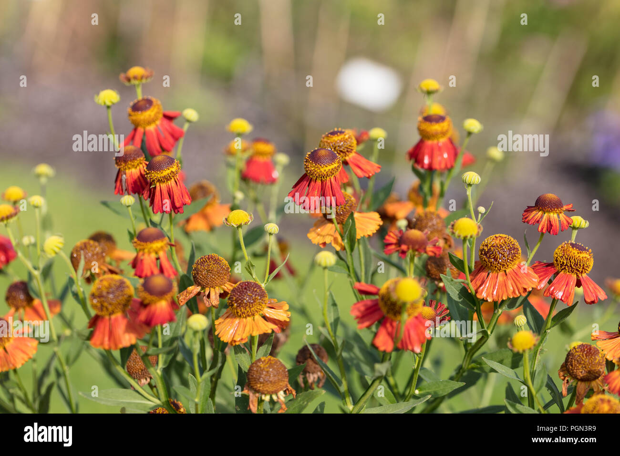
[request] Planning a pinch grasp on the green stem at pixel (x=335, y=342): how wide is it? Answer in mm. A rough figure will do. Number only.
[reply] 3
[request] Set the gripper width for the dark brown flower center at pixel (x=268, y=376): how wide is it? Answer in mm. A rough figure will do. Number only.
[reply] 24
[request] Could a parallel gripper set to 80 millimetres close around the orange flower at pixel (x=390, y=317)?
[reply] Yes.
[request] Tell me the distance between the camera and the green leaf at pixel (x=121, y=398). Answer in mm. A rough figure will do. Number only.
[reply] 540
[request] How far off is the green leaf at pixel (x=121, y=398) from the orange flower at pixel (x=390, y=317)? Answer in mm. A rough figure will do. Number only.
[reply] 177
